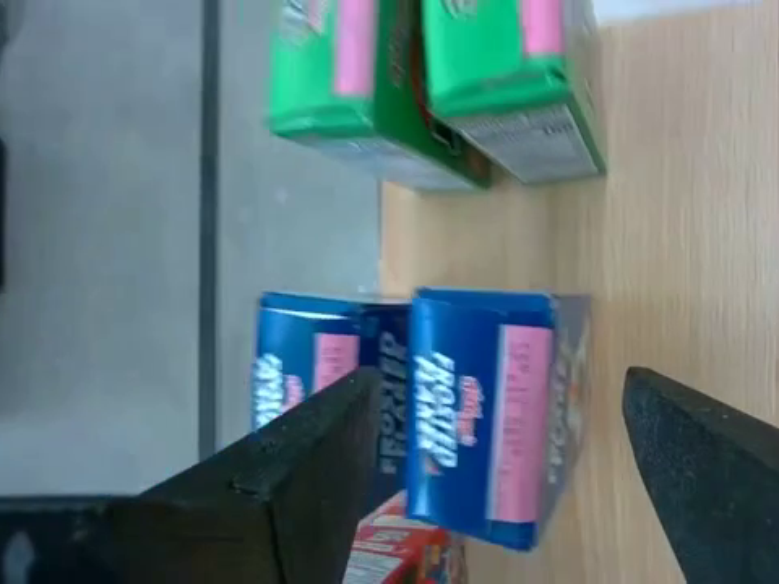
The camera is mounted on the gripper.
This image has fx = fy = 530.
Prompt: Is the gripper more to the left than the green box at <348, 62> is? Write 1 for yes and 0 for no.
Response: 0

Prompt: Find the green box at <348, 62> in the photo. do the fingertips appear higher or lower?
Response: The fingertips are lower in the photo.

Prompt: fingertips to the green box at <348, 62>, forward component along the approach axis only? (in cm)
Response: 8.0 cm ahead.

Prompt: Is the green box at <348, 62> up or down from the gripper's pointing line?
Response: Shift up.

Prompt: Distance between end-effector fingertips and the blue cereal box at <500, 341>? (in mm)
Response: 36 mm away.

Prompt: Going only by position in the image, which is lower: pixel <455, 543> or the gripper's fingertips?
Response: In the image, pixel <455, 543> appears lower than the gripper's fingertips.

